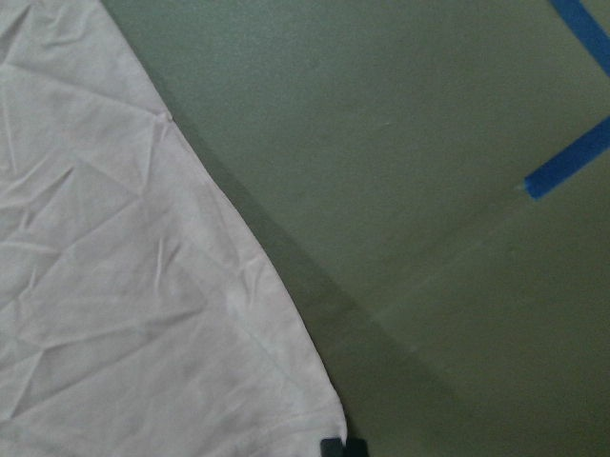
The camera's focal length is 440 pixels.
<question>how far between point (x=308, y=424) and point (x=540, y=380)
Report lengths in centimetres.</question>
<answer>I'd say 9.2 centimetres.</answer>
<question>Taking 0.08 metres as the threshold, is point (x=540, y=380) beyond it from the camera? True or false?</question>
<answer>True</answer>
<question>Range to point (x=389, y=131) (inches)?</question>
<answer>Looks like 7.1 inches.</answer>
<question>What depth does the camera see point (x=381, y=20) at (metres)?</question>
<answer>0.183 metres.</answer>
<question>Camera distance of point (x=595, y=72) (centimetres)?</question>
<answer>Around 17.7 centimetres.</answer>
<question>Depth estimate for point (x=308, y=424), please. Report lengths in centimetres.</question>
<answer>The depth is 17.1 centimetres.</answer>
